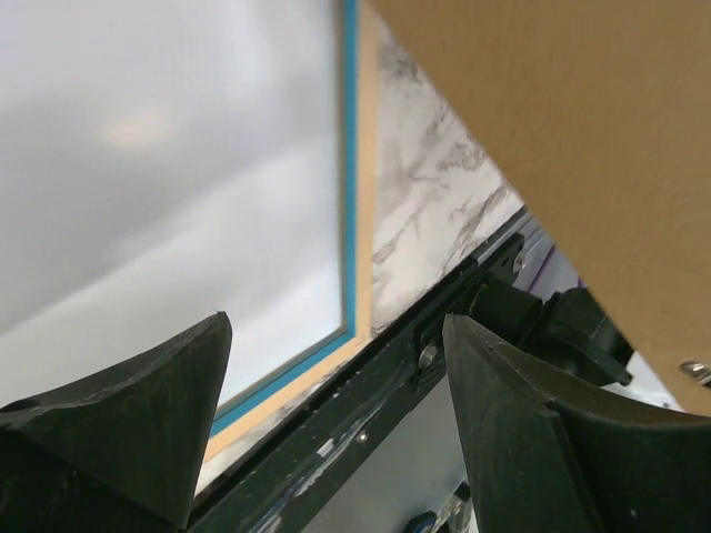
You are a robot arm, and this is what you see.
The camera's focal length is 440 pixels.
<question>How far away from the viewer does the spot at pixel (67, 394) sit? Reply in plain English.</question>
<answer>From where the picture was taken, the spot at pixel (67, 394) is about 8.0 cm away.</answer>
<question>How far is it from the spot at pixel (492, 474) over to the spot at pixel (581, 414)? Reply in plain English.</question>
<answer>The actual distance between the spot at pixel (492, 474) and the spot at pixel (581, 414) is close to 4.2 cm.</answer>
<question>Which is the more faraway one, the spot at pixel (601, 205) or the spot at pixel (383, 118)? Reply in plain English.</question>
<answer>In this photo, of the spot at pixel (601, 205) and the spot at pixel (383, 118), the more distant one is the spot at pixel (383, 118).</answer>
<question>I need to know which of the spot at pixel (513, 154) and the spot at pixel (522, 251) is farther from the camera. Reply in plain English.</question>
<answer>Of the spot at pixel (513, 154) and the spot at pixel (522, 251), the one sitting further away is the spot at pixel (522, 251).</answer>
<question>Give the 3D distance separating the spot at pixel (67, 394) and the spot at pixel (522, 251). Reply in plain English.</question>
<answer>The Euclidean distance from the spot at pixel (67, 394) to the spot at pixel (522, 251) measures 50.9 cm.</answer>
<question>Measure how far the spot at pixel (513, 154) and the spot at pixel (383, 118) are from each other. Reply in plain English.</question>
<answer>The spot at pixel (383, 118) lies at a distance from the spot at pixel (513, 154) of about 12.4 cm.</answer>
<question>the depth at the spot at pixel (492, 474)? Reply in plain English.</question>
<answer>The spot at pixel (492, 474) sits 9.9 cm from the camera.</answer>
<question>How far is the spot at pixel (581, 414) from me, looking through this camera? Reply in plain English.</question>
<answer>From the viewpoint of this photo, the spot at pixel (581, 414) is 6.5 cm away.</answer>
